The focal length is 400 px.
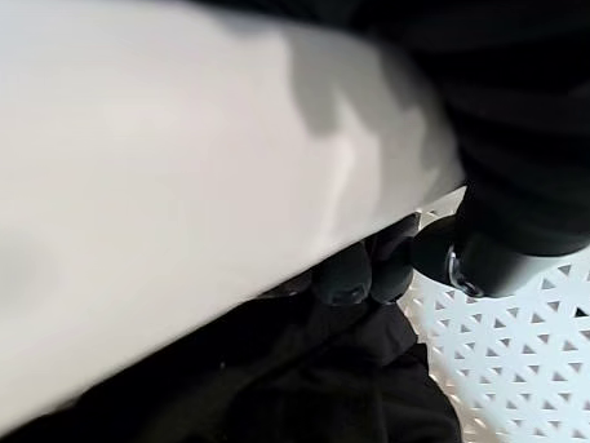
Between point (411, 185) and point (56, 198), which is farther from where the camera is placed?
point (411, 185)

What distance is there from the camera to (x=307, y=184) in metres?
0.063

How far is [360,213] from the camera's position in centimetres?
7.2

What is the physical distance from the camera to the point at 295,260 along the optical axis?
0.223 feet

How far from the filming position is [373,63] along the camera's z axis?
0.063 metres

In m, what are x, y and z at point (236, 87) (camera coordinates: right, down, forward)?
(-0.007, -0.018, 0.055)

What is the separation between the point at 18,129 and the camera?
0.044m

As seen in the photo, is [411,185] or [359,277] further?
[359,277]

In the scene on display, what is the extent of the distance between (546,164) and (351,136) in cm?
3.0

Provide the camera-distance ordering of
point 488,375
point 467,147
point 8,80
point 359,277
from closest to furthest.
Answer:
point 8,80 → point 467,147 → point 359,277 → point 488,375

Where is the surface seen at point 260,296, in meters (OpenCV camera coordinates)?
(-0.010, 0.022, 0.115)

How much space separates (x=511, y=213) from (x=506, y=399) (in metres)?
0.192

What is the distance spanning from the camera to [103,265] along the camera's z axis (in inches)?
1.96

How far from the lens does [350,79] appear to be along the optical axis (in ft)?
0.204

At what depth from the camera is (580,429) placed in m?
0.191

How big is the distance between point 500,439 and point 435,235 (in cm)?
18.6

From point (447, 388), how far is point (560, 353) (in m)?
0.072
